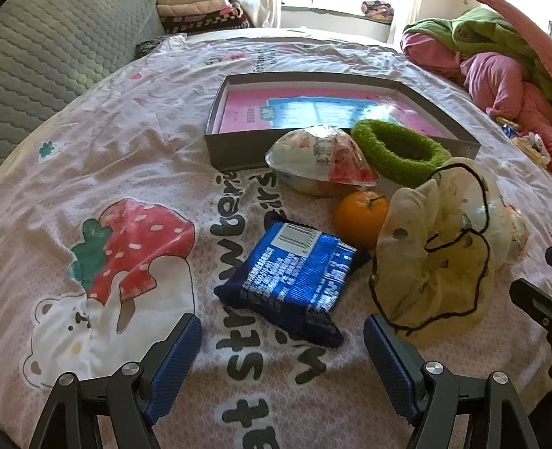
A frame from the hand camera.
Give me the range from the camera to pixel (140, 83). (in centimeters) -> 42.7 cm.
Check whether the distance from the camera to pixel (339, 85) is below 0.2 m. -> No.
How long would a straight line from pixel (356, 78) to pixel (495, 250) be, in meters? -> 0.369 m.
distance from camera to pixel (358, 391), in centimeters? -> 9.4 cm.
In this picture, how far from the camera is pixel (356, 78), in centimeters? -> 36.1 cm.
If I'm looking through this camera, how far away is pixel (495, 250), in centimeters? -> 10.6 cm.
